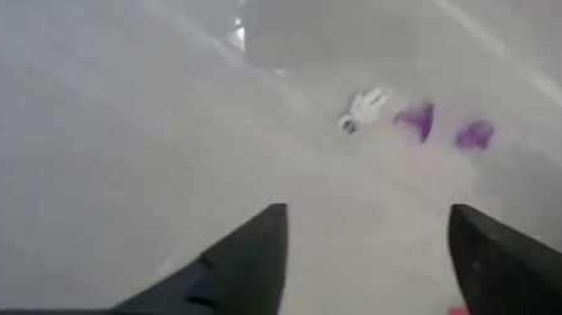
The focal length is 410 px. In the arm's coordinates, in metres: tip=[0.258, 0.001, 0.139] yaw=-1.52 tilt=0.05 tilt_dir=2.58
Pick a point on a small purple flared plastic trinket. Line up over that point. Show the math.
Small purple flared plastic trinket: at (414, 117)
Where the gripper would land: (366, 98)
Gap right in the image ≈ 0.030 m
Gap up in the image ≈ -0.013 m
Image right, in the arm's axes = (cos(yaw), sin(yaw)) = (cos(-1.52), sin(-1.52)) = (0.051, -0.999)
Image up, in the arm's axes = (-sin(yaw), cos(yaw)) = (0.999, 0.051)
Move = gap right * image right + gap up * image up = 0.030 * (0.051, -0.999) + (-0.013) * (0.999, 0.051) = (-0.011, -0.031) m
New position = tip + move = (0.258, 0.001) + (-0.011, -0.031) = (0.247, -0.030) m
Length of the move = sqrt((-0.011)^2 + (-0.031)^2) = 0.033 m
Lined up to begin with (within 0.02 m)? 0.033 >= 0.02, so no
